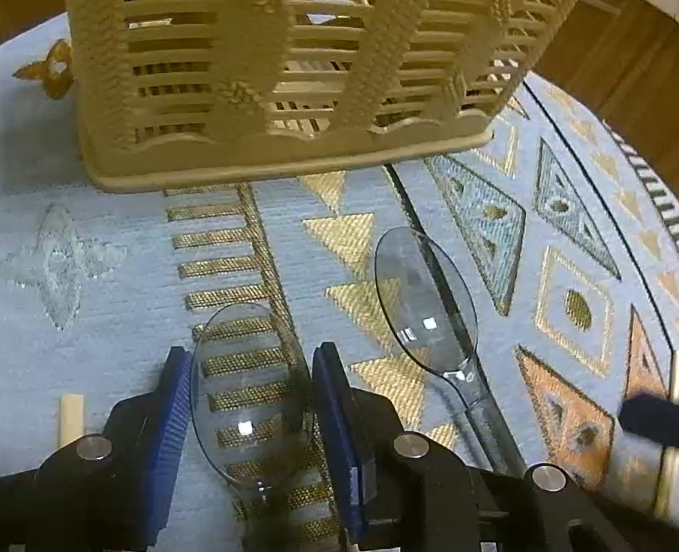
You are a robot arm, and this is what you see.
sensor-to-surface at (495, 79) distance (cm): 17.5
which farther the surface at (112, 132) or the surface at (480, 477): surface at (112, 132)
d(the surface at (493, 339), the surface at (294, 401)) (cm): 7.7
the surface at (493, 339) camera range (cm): 16.4
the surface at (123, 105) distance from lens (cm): 11.7
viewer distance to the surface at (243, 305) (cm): 14.1
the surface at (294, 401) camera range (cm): 13.3
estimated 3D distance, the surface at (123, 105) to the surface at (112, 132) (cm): 1.2
